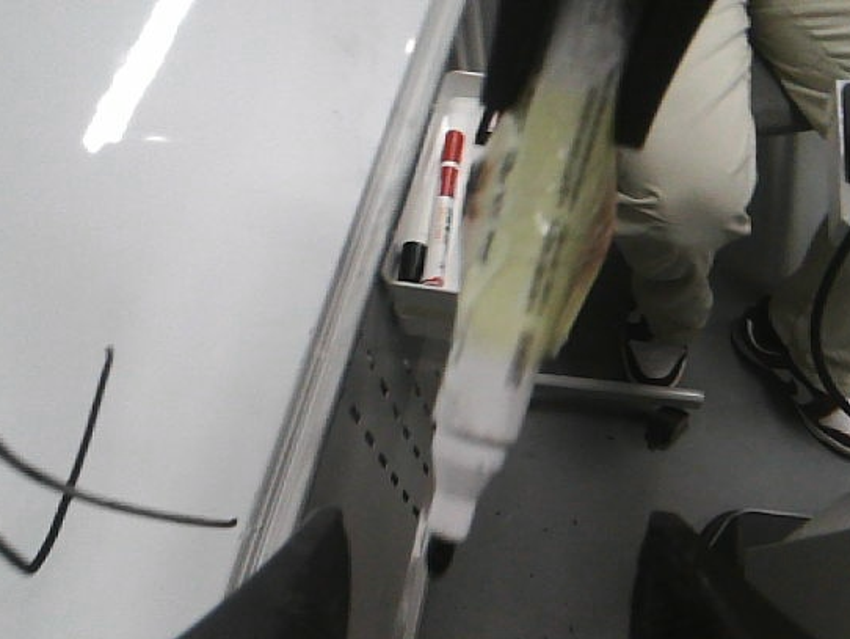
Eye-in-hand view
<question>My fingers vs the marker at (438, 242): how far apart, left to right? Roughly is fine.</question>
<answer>3 cm to the left</answer>
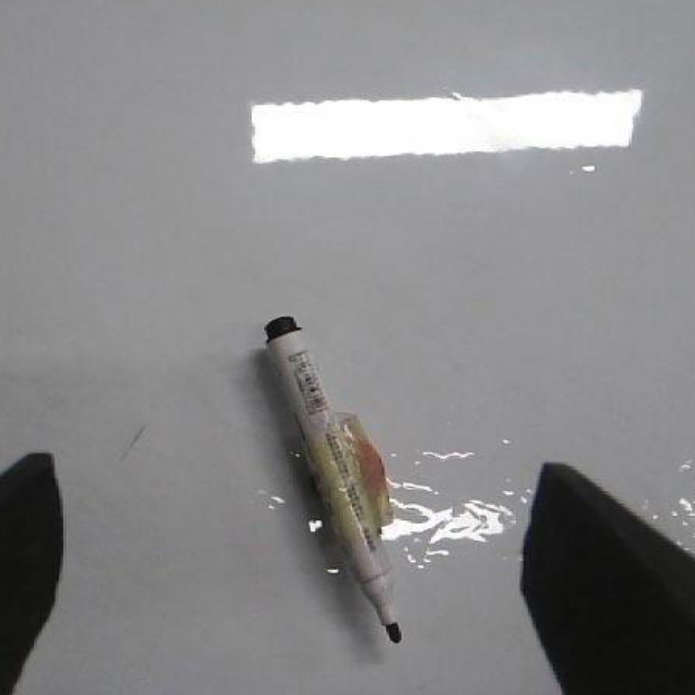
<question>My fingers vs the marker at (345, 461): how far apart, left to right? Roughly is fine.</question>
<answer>2 cm to the right</answer>
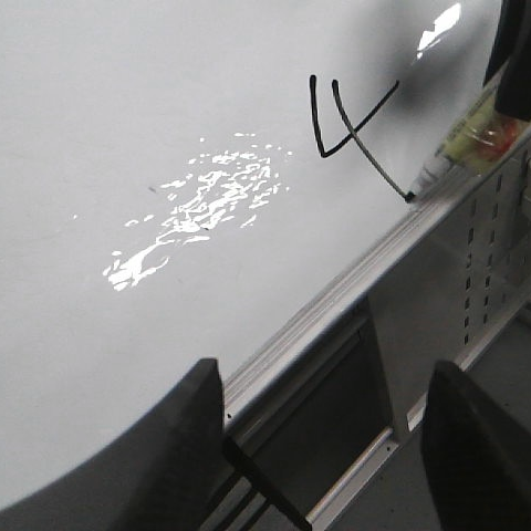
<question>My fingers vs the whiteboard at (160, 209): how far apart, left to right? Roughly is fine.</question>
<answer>8 cm to the left</answer>
